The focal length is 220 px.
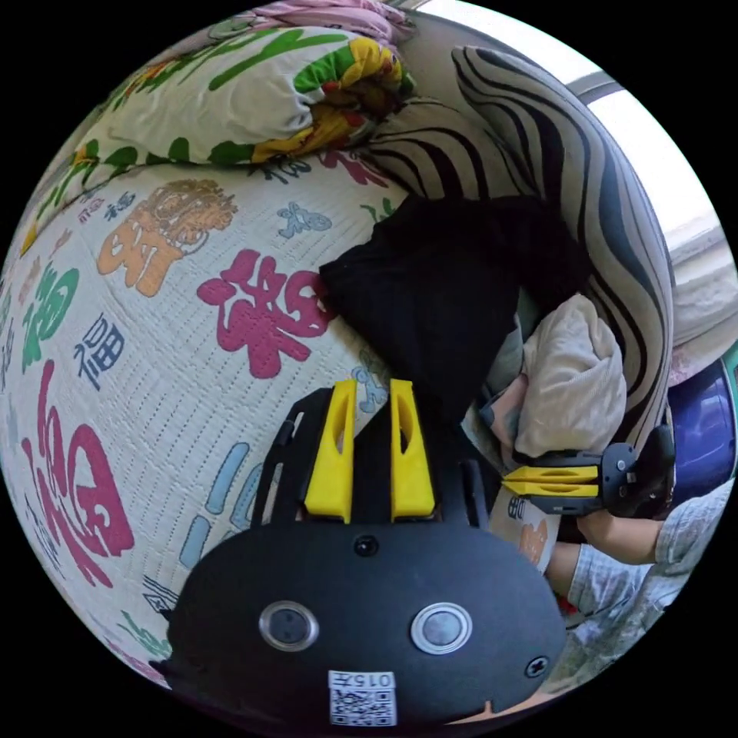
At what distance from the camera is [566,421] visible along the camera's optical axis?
0.172 metres

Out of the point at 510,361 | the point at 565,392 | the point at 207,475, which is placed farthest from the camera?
the point at 510,361

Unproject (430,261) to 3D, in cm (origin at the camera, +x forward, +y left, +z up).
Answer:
(21.5, -6.2, 12.6)

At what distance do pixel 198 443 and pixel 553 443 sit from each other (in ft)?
1.094

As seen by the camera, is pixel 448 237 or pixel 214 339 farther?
pixel 448 237

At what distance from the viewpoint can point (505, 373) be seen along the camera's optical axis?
0.741 feet

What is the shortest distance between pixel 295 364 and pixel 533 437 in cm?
25.2

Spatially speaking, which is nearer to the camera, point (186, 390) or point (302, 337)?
point (186, 390)

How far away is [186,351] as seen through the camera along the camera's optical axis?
0.134 meters

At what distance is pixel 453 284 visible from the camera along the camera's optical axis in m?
0.209

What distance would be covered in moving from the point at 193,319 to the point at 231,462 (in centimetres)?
12.2

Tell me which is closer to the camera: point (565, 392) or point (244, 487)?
point (244, 487)

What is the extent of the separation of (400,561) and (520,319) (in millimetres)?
269

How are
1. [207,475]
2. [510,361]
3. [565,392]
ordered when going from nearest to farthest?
[207,475] → [565,392] → [510,361]

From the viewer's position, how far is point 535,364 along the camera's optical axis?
0.657ft

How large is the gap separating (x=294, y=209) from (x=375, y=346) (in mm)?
208

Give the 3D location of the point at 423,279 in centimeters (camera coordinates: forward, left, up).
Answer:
(20.9, -5.1, 10.0)

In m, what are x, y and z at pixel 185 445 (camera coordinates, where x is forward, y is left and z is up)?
(0.119, 0.140, -0.051)

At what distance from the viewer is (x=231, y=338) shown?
0.506 feet

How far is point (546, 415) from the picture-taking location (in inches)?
7.23

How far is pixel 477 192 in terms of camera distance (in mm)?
273

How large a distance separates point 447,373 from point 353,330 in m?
0.099

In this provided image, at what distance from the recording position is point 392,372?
8.39 inches
